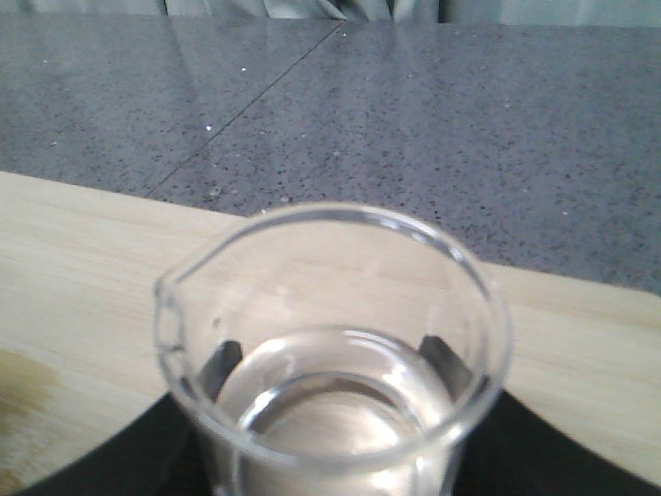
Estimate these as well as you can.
Between the spot at pixel (38, 309) and the spot at pixel (398, 62), which is nearer the lens? -> the spot at pixel (38, 309)
What's the depth to the spot at pixel (83, 141)? -> approx. 12.1 in
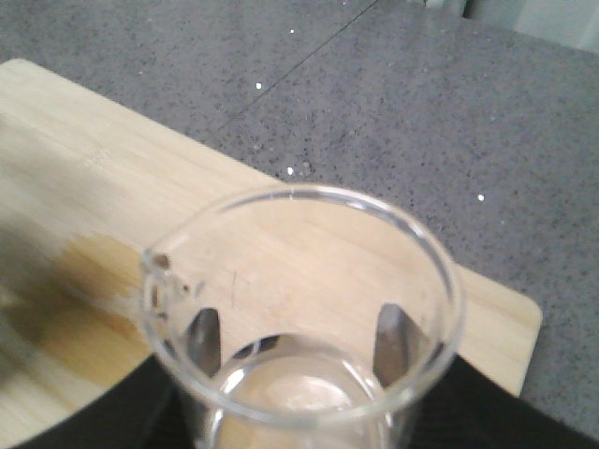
Between the spot at pixel (124, 414) and the spot at pixel (100, 295), which is nearer the lens? -> the spot at pixel (124, 414)
What's the depth to the spot at pixel (223, 43)? -> approx. 15.8 in
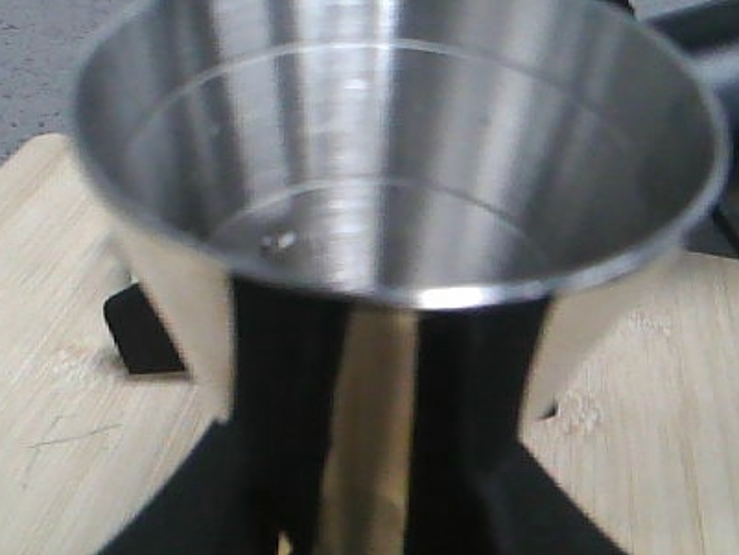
Between the spot at pixel (198, 161) and the spot at pixel (70, 305), which is nearer the lens? -> the spot at pixel (198, 161)
What's the depth to the shiny steel hourglass cup at (397, 124)? -> approx. 3.5 in
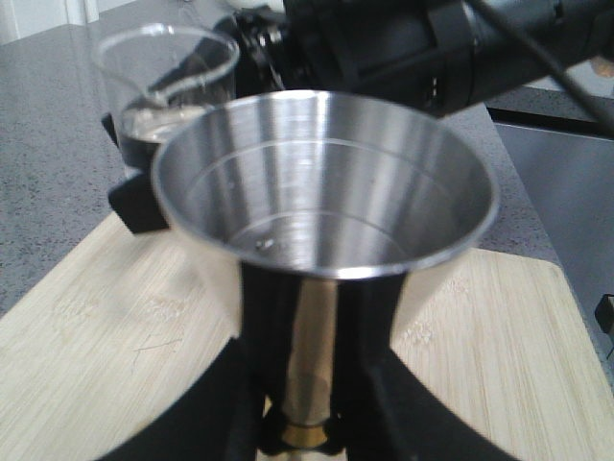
Between the steel cup at (325, 181) and the spot at pixel (35, 400), which is nearer the lens? -> the steel cup at (325, 181)
What's the depth to the spot at pixel (53, 277)? -> approx. 9.6 in
